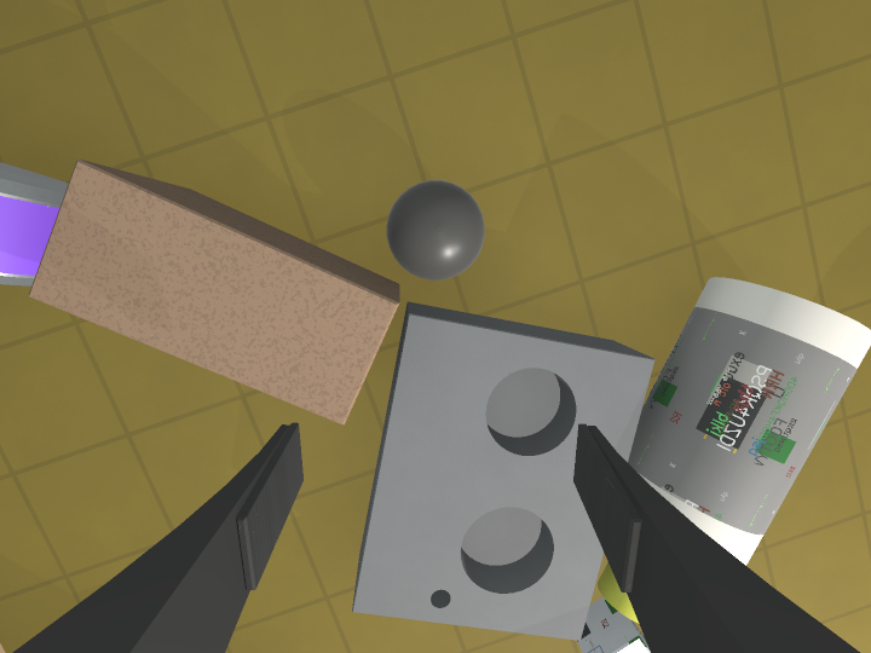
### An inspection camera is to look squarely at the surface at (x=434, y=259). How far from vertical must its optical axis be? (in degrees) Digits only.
34

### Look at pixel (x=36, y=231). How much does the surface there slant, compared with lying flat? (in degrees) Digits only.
65

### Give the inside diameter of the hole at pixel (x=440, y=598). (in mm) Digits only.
9

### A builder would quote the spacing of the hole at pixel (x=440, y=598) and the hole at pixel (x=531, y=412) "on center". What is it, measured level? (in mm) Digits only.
94

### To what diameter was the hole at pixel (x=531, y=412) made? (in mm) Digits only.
39

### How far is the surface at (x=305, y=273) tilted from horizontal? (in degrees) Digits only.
0

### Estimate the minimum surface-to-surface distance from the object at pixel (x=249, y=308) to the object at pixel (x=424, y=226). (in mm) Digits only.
8

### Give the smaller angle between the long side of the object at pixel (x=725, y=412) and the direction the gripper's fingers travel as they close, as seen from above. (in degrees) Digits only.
66

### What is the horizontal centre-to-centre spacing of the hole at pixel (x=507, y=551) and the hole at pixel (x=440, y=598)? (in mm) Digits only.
37

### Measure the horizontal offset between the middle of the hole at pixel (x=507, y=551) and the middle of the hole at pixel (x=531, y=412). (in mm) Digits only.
64

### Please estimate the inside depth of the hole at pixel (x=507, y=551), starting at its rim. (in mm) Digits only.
20

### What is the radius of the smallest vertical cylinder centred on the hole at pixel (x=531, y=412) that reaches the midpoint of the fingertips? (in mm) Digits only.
47

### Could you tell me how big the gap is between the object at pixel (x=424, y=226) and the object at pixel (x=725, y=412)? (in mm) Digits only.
101

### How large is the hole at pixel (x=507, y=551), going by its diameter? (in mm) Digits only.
42

